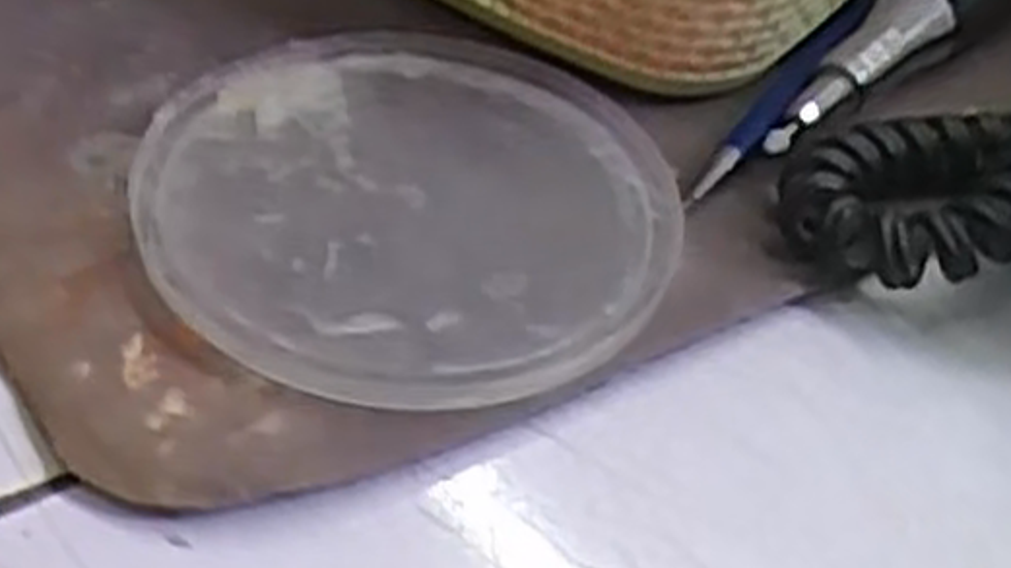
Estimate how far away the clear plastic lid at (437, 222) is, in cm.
30.3
